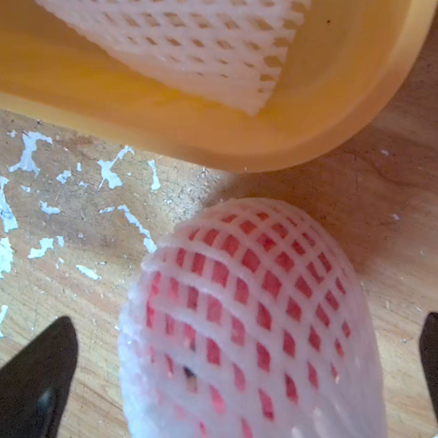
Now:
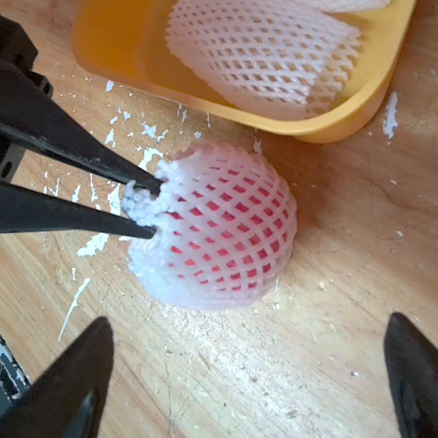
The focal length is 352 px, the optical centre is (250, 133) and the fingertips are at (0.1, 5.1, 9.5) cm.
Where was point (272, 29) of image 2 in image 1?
out of view
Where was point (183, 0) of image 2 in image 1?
out of view
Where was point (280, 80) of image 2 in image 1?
[212, 46]
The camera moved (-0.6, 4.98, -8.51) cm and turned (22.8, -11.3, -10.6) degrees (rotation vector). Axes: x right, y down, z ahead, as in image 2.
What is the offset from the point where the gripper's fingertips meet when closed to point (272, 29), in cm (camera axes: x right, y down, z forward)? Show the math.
Match in image 1: out of view, so can't triangulate
Depth by eye ≈ 21.4 cm
Right of the camera ≈ 1.3 cm
Down from the camera ≈ -5.9 cm
From the fingertips = (right, down, depth) - fingertips = (1.3, -5.9, 21.4) - (0.1, 5.1, 9.5) = (1.2, -11.0, 11.9) cm
Would closing now pinch that exact spot? no
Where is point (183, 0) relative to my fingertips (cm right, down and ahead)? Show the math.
Match in image 1: out of view, so can't triangulate
Depth by eye ≈ 26.5 cm
Right of the camera ≈ -5.1 cm
Down from the camera ≈ -9.3 cm
From the fingertips = (right, down, depth) - fingertips = (-5.1, -9.3, 26.5) - (0.1, 5.1, 9.5) = (-5.2, -14.4, 17.0) cm
Would closing now pinch that exact spot? no
